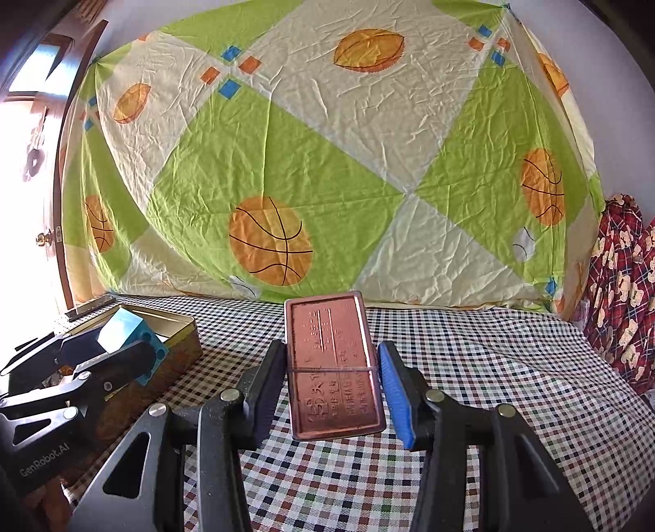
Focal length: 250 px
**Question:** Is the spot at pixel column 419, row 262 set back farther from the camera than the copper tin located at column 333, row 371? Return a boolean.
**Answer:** True

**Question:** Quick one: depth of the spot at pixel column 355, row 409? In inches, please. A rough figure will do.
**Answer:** 4 inches

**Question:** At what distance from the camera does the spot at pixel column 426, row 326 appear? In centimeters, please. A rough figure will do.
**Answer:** 38 centimeters

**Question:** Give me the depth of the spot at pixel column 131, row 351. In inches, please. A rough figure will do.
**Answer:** 4 inches

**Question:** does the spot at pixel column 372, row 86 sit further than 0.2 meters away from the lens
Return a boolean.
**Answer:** True

